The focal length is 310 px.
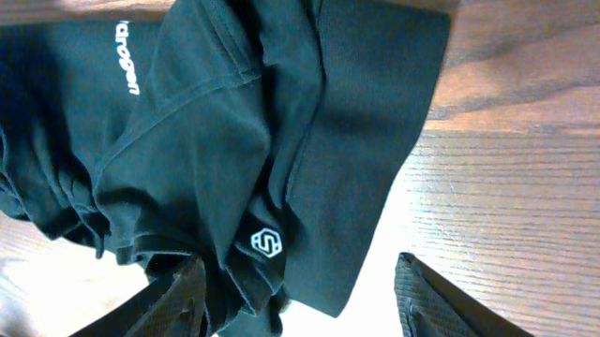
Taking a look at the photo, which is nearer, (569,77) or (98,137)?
(569,77)

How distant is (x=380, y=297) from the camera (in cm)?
21.2

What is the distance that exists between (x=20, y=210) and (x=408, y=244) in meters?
0.323

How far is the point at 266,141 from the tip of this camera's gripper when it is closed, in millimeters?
94

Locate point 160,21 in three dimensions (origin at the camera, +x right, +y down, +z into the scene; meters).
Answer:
(-0.089, -0.096, 0.198)

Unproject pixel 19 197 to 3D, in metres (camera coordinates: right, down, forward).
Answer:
(-0.227, 0.025, 0.246)

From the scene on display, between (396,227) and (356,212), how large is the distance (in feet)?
0.096

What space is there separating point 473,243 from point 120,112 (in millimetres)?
252

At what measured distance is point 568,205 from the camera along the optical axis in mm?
152

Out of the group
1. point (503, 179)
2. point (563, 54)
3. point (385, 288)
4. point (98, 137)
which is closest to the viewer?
point (563, 54)

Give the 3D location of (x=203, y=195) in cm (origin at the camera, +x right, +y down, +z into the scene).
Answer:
(-5.8, 1.7, 18.8)

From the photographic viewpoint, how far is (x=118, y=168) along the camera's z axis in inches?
8.58

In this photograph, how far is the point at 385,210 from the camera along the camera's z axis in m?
0.188

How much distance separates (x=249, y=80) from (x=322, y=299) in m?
0.150

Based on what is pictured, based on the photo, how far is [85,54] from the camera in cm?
21.4

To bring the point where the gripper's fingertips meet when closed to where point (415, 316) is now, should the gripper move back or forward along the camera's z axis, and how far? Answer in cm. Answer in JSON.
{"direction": "back", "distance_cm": 2.0}

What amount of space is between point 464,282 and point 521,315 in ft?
0.122

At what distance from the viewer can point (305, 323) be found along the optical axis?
247mm

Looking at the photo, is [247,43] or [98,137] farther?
[98,137]

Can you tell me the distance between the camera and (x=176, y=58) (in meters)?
0.174

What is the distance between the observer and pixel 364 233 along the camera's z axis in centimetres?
18.6

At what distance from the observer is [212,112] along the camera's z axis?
7.16 inches

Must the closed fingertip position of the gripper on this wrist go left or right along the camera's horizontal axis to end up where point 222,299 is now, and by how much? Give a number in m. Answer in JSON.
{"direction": "left", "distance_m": 0.044}

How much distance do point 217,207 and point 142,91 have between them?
0.303 feet

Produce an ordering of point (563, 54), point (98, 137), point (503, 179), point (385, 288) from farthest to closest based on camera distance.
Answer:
point (98, 137) > point (385, 288) > point (503, 179) > point (563, 54)

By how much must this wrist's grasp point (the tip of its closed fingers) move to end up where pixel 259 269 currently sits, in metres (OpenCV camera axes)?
(-0.022, 0.024, 0.079)

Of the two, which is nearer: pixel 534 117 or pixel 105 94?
pixel 534 117
